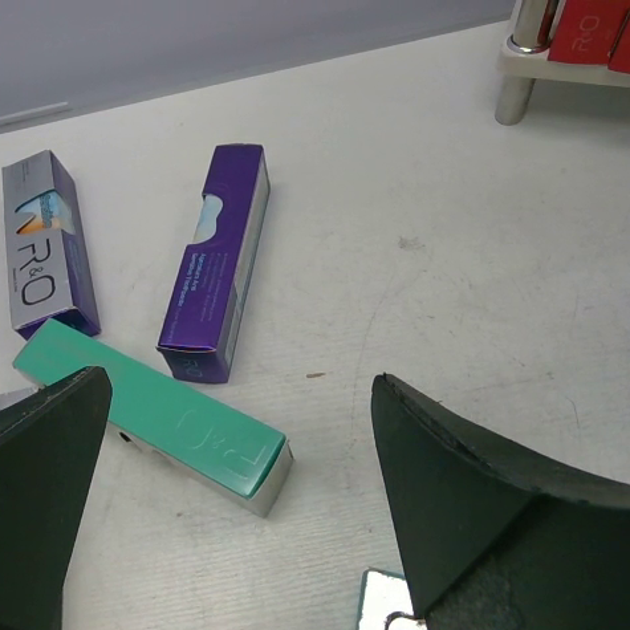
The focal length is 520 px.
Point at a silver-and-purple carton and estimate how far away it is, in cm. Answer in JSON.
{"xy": [51, 285], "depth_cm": 37.8}
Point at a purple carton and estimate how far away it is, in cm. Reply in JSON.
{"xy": [198, 338], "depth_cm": 32.5}
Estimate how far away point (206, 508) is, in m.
0.316
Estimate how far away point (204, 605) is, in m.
0.288
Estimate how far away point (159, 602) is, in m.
0.292
